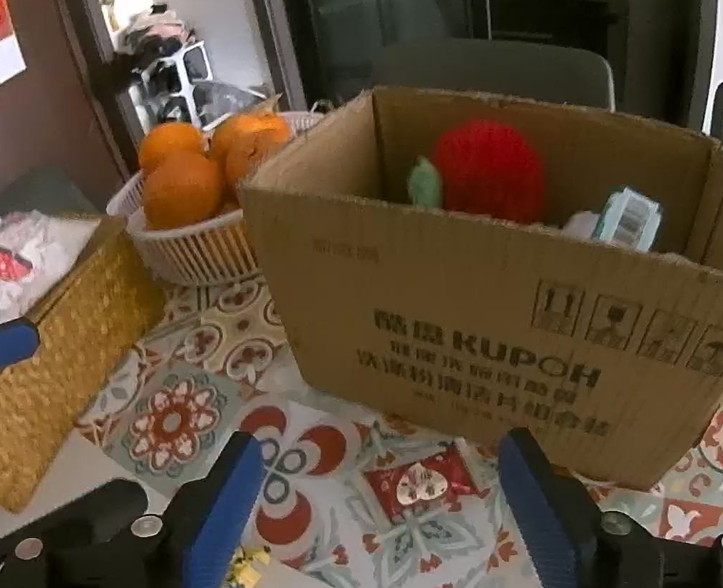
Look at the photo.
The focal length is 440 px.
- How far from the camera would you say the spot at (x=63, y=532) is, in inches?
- 3.1 inches
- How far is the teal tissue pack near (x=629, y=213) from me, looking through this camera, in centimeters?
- 16.1 centimeters
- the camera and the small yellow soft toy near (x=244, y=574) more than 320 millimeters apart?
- no
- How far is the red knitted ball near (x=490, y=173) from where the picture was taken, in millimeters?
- 225 millimeters
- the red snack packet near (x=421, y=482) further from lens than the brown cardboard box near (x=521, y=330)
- yes
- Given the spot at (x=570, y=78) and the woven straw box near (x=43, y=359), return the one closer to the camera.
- the woven straw box near (x=43, y=359)
